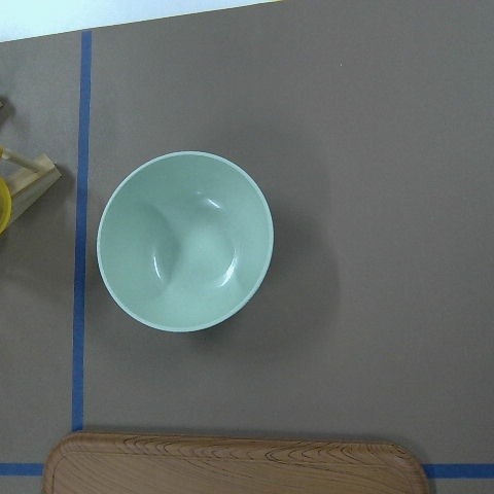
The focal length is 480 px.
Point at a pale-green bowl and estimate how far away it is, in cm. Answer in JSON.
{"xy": [184, 241], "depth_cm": 40.4}
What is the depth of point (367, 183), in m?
0.394
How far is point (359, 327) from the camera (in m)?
0.376
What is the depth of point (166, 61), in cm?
44.2
